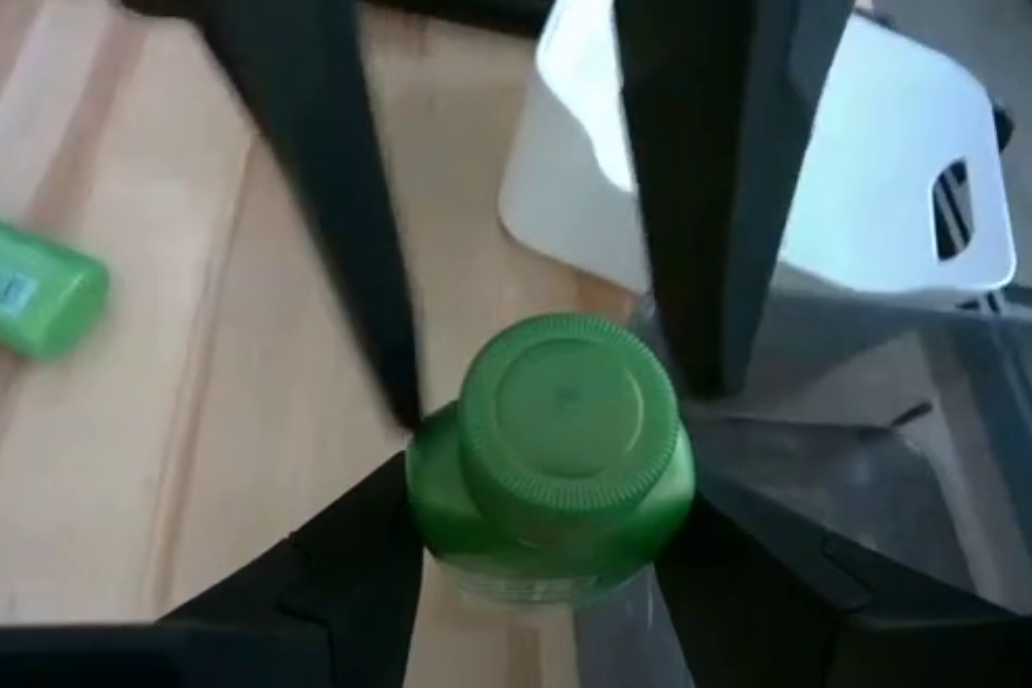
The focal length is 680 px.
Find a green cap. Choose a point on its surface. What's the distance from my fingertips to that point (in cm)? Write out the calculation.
Where the fingertips would meet: at (551, 487), depth ≈ 10.9 cm
Green cap: at (547, 449), depth ≈ 7.5 cm
Ahead = object depth − fingertip depth = 7.5 − 10.9 = -3.4 cm
Right of the fingertips ≈ -0.4 cm
Down from the fingertips ≈ -1.0 cm
Total distance = √(ahead² + right² + down²) = √((-3.4)² + (-0.4)² + (-1.0)²) = 3.6 cm
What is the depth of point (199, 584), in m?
0.209
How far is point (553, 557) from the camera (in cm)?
8.2
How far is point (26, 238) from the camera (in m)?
0.218
